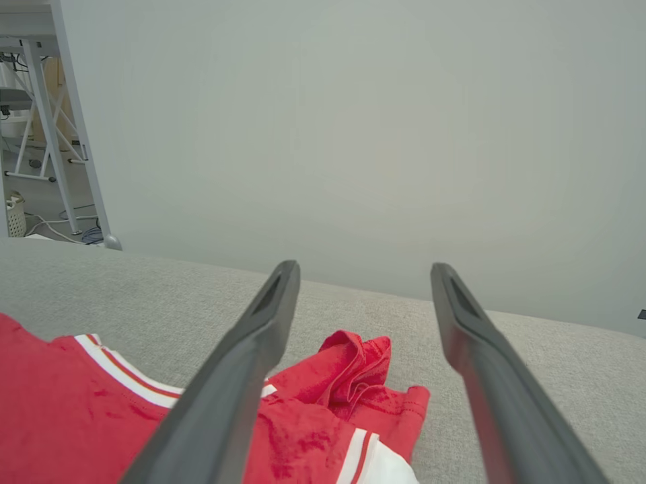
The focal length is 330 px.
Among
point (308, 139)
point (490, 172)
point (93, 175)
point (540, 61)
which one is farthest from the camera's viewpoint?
point (93, 175)

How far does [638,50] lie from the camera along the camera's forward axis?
393 mm

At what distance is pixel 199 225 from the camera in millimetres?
743

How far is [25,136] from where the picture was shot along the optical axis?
2106 millimetres

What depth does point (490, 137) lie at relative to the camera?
497 millimetres

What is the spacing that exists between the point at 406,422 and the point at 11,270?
513mm

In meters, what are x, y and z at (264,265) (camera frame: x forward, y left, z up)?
(0.730, 0.126, -0.051)

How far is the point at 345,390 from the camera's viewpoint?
0.797 feet

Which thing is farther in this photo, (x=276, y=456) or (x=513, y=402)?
(x=276, y=456)

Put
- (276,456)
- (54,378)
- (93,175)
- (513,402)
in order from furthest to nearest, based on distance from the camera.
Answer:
(93,175) → (54,378) → (276,456) → (513,402)

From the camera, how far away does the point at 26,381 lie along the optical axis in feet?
0.735

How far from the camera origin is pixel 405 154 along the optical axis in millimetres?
548

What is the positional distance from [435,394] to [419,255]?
1.208 feet

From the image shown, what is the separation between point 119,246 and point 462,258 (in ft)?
2.602

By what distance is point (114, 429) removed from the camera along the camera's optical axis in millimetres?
215

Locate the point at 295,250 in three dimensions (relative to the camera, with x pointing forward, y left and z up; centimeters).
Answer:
(69.4, 5.7, -1.8)

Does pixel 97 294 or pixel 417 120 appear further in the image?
pixel 417 120

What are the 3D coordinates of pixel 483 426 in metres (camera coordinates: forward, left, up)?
(0.064, -0.033, -0.038)

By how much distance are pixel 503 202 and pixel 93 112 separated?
820 millimetres

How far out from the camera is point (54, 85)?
233.6 cm

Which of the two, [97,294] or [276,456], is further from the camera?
[97,294]

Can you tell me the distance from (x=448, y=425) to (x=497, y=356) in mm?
222

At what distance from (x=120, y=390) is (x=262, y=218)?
47.2 centimetres
